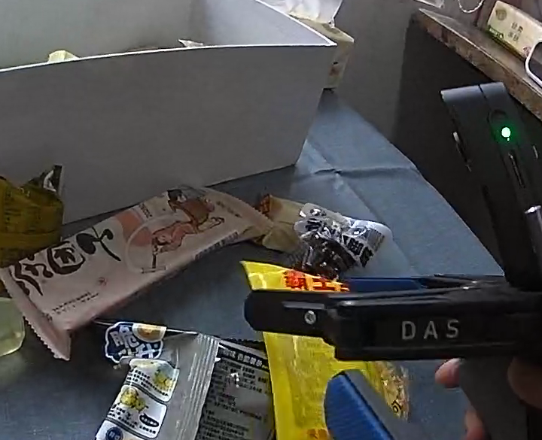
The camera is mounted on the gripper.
closer one? the surface at <138, 285> / the silver pouch located at <184, 427>
silver pouch located at <184, 427>
closer one? the surface at <41, 289> / the surface at <315, 156>
surface at <41, 289>
closer one? the white box located at <132, 125> / the surface at <528, 332>
surface at <528, 332>
closer one? the surface at <503, 37> / the surface at <245, 376>
surface at <245, 376>
